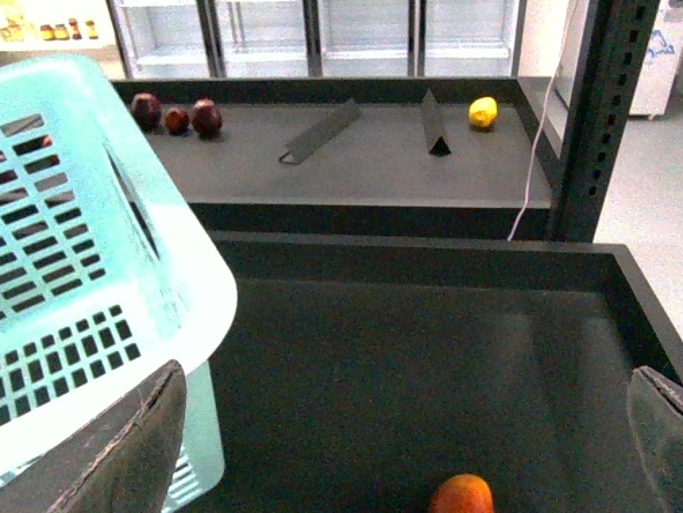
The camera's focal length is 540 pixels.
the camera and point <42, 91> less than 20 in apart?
yes
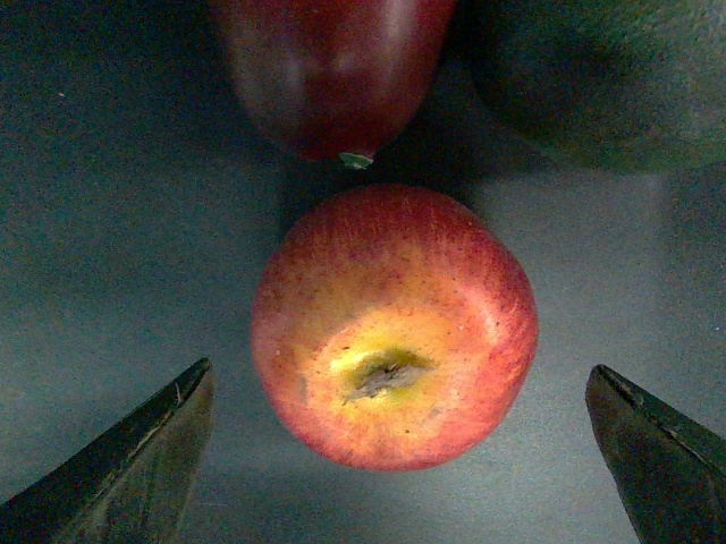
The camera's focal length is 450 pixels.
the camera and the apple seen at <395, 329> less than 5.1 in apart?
yes
